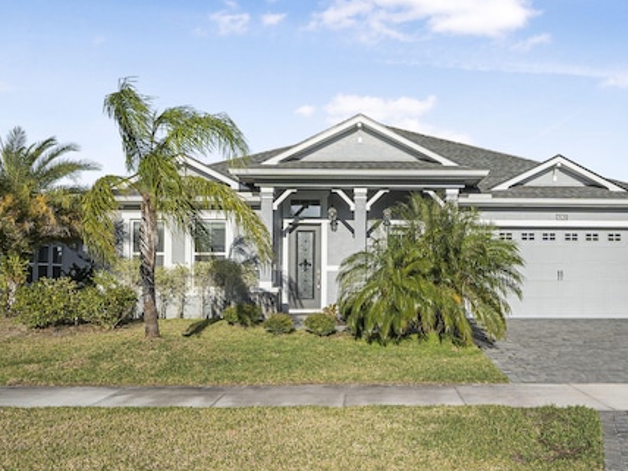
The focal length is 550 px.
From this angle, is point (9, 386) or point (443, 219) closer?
point (9, 386)

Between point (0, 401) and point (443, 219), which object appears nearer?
point (0, 401)

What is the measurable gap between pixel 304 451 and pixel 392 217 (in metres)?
11.4

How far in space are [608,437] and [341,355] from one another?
18.0 ft

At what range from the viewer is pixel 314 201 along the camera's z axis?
17.1 m

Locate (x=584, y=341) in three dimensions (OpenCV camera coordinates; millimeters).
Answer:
(6138, 2393, 11928)

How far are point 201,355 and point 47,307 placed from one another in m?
5.06

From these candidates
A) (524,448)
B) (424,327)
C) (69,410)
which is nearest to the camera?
(524,448)

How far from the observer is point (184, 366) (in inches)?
395

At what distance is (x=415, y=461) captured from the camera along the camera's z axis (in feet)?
17.1

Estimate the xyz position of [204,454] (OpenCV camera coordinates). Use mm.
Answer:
(-1086, 2202, 5637)

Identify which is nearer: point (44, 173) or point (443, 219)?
point (443, 219)

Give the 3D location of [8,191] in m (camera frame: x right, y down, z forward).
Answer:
(-8.08, -1.15, 15.77)

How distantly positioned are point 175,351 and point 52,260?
12.1m

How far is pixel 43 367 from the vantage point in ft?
33.4

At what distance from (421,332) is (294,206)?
6.80 m

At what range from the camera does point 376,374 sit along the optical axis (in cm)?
906

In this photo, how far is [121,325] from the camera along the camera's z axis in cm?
1471

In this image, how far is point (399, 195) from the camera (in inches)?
661

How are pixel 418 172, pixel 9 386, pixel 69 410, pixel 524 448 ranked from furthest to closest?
pixel 418 172 → pixel 9 386 → pixel 69 410 → pixel 524 448

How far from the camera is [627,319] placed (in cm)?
1512

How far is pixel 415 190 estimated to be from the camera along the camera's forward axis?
1537cm

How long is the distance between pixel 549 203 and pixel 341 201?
6.20 m
